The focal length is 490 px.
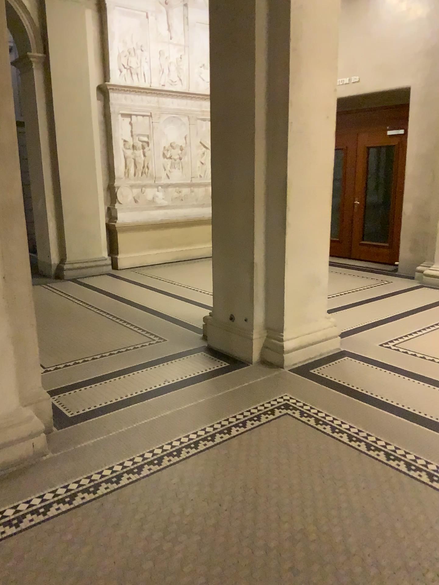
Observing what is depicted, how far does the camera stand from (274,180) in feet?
12.4

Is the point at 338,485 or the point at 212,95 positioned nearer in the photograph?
the point at 338,485

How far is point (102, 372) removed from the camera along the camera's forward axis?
383 cm

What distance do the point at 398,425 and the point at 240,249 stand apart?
5.96 feet

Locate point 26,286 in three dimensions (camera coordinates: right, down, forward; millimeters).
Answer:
(-1111, -38, 2814)

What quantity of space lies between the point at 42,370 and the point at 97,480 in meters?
1.60

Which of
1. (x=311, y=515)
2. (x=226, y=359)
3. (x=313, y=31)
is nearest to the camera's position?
(x=311, y=515)

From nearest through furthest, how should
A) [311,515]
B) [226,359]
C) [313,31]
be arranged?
[311,515] < [313,31] < [226,359]

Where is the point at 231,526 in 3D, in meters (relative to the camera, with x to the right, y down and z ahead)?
(0.05, 1.04, 2.18)

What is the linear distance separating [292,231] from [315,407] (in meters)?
1.40

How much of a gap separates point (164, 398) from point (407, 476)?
1639 mm

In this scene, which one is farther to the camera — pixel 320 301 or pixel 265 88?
pixel 320 301

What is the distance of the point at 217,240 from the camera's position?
4.15 m

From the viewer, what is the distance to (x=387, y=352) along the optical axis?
4.20m

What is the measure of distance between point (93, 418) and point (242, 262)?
171 centimetres

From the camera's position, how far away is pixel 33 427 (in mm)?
2725

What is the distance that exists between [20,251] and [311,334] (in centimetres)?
247

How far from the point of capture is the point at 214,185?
4.00 metres

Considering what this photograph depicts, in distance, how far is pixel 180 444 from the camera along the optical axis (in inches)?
112

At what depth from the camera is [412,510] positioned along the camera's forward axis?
2.27 m

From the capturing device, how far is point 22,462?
2.65 m

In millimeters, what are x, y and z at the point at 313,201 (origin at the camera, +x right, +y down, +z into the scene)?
(746, -725, 3862)

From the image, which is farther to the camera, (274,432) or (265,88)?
(265,88)
